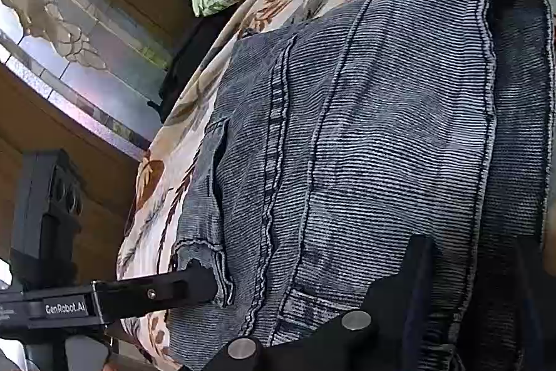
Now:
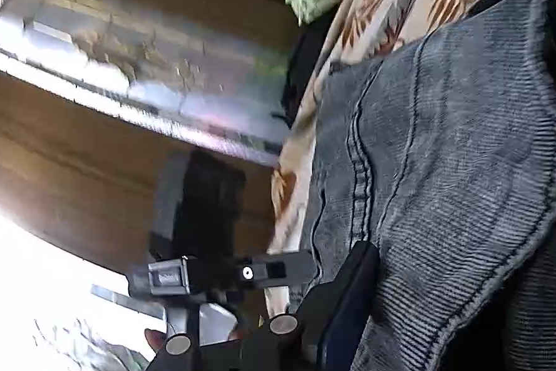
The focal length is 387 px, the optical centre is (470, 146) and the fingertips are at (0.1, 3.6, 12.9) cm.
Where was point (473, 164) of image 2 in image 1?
[408, 86]
